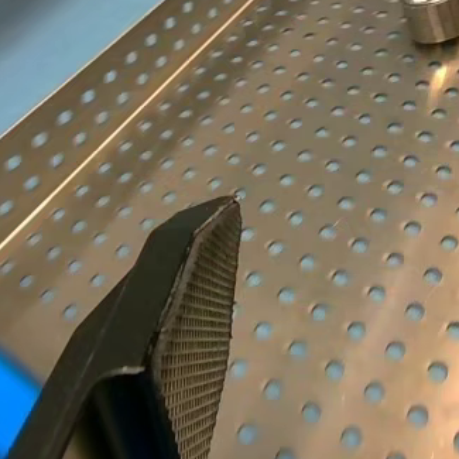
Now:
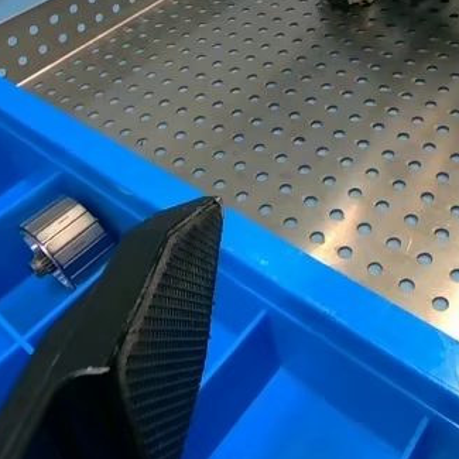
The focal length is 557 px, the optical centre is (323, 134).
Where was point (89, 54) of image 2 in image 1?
[96, 175]
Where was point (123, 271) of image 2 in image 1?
on the gripper
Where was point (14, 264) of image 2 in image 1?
out of view
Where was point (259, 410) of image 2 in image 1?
out of view
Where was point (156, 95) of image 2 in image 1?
hidden
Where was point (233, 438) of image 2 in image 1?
out of view
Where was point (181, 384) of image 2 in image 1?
on the gripper
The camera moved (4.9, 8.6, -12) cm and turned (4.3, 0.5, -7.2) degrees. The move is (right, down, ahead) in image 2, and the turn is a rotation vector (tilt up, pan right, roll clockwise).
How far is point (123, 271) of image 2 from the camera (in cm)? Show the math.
Match in image 1: it moves with the camera, so can't triangulate
Estimated depth ≈ 7.5 cm
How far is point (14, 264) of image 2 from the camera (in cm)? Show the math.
Match in image 1: out of view, so can't triangulate
Estimated depth ≈ 23.9 cm
